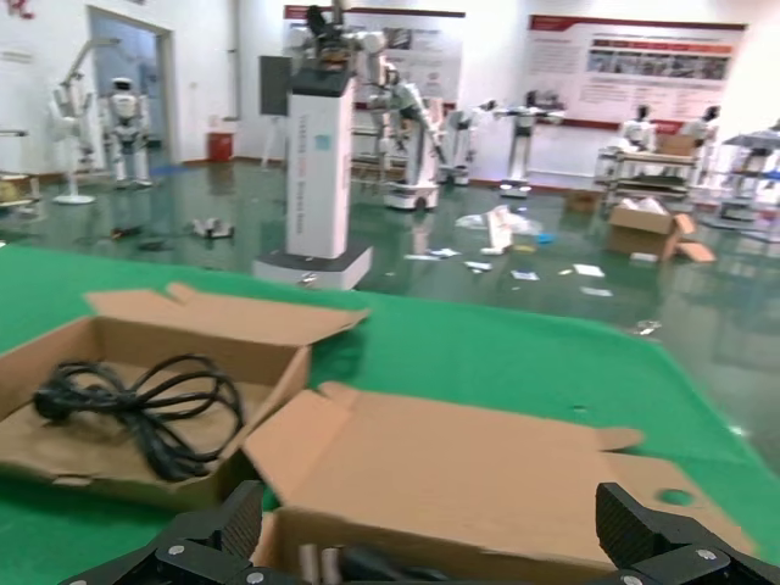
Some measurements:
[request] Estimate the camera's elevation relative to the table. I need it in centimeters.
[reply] 27.5 cm.
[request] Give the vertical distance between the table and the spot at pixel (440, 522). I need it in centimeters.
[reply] 4.8 cm.
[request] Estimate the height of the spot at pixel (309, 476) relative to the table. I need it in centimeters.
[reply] 4.5 cm.
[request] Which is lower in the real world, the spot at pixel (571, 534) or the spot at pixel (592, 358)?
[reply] The spot at pixel (592, 358).
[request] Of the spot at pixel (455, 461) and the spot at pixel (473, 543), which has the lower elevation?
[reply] The spot at pixel (455, 461).
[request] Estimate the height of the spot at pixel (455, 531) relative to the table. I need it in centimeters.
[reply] 4.8 cm.
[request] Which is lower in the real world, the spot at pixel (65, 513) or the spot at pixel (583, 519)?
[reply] The spot at pixel (65, 513).
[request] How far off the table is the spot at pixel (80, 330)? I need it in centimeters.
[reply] 4.4 cm.
